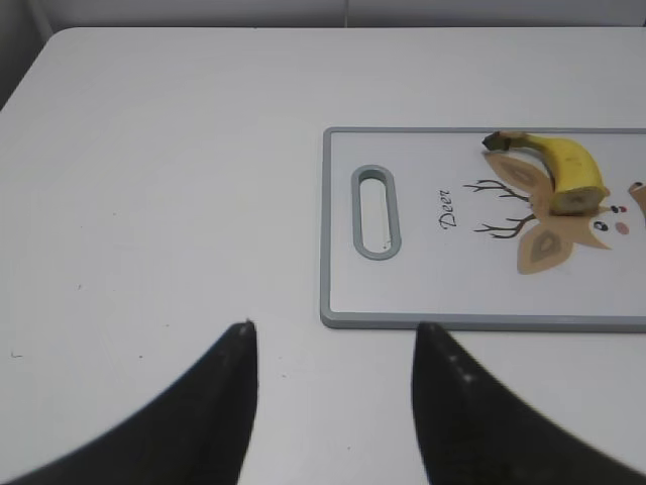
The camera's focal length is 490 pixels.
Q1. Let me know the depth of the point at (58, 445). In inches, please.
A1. ~12.6 in

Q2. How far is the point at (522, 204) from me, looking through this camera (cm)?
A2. ~44.6 cm

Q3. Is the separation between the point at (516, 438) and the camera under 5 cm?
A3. no

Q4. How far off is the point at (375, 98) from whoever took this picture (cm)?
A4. ~55.7 cm

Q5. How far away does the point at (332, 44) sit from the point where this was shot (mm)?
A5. ~631 mm

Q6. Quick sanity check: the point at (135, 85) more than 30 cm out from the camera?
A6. yes

